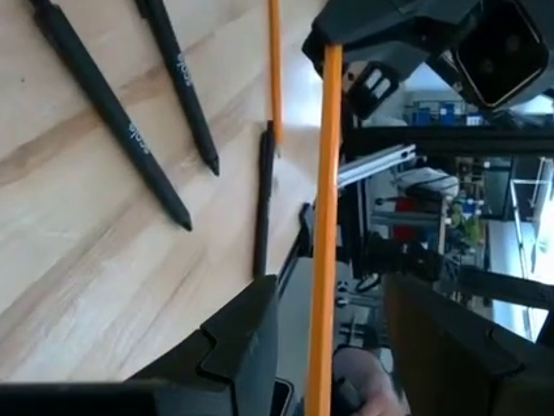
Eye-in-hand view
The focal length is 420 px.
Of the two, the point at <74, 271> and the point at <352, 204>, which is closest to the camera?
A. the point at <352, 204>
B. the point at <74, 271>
B
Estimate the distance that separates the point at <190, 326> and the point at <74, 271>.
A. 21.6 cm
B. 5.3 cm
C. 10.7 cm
C
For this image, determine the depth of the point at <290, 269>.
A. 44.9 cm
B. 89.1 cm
A
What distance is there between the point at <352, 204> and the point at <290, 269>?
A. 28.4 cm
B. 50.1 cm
A
